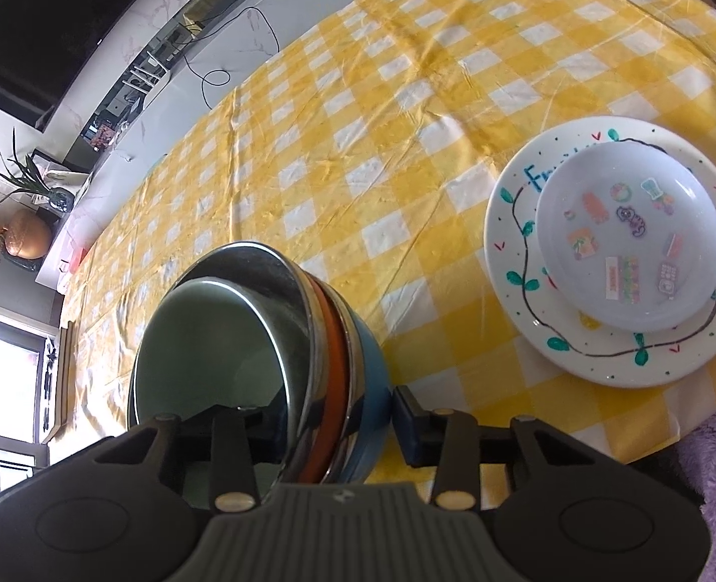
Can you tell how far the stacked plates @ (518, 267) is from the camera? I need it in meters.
0.166
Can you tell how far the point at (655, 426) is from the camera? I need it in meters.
0.120
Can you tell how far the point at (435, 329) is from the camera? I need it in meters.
0.197
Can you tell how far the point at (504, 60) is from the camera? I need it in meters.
0.234
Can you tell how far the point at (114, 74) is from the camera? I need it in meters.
1.266
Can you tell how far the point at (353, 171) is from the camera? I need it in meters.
0.274
